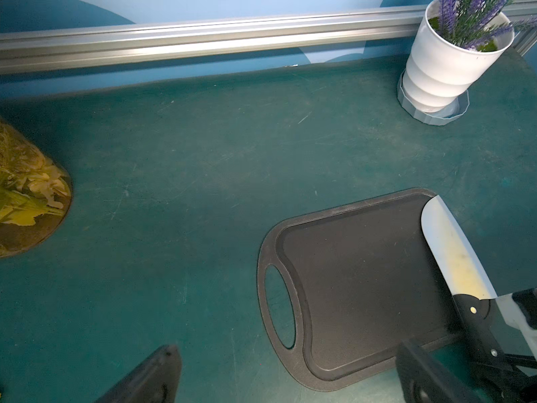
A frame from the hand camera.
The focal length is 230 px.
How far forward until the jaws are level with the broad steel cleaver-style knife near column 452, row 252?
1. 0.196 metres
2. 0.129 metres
1
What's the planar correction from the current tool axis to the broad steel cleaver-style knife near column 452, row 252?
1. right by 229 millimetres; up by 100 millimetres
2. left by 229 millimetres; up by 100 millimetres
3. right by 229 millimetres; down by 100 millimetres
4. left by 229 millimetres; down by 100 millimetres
3
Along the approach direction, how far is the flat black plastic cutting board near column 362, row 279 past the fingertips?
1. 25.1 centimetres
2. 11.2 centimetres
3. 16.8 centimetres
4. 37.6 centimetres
3
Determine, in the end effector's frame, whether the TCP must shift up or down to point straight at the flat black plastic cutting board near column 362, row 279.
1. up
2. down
2
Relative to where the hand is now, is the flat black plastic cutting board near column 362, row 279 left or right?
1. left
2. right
2
